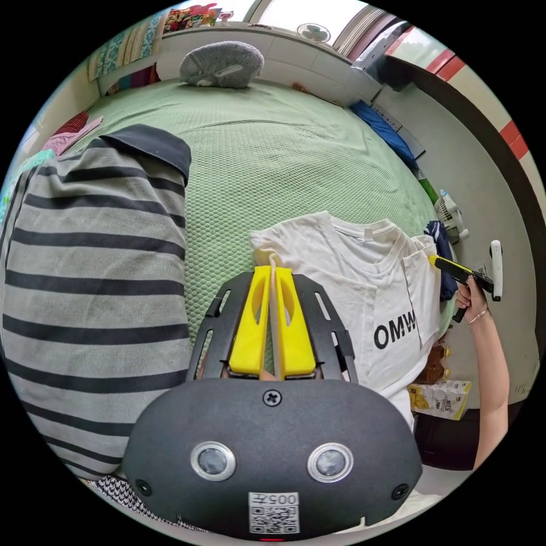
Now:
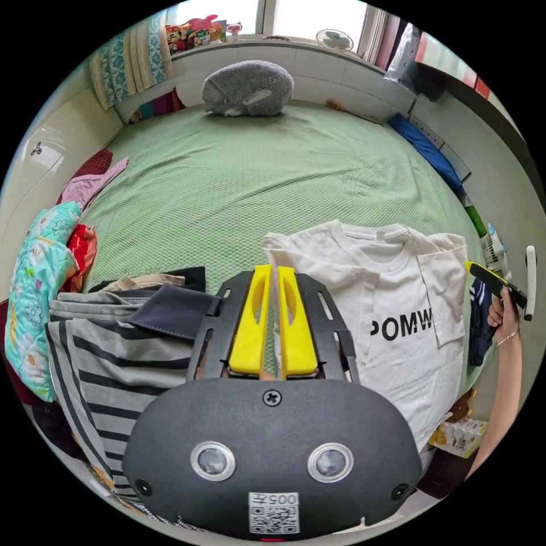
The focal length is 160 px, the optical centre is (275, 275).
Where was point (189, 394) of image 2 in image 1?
on the gripper
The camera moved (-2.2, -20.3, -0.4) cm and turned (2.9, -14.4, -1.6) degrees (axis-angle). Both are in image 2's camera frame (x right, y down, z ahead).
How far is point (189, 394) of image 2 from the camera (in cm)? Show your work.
Same point in image 1: it moves with the camera, so can't triangulate
Depth by eye ≈ 4.4 cm
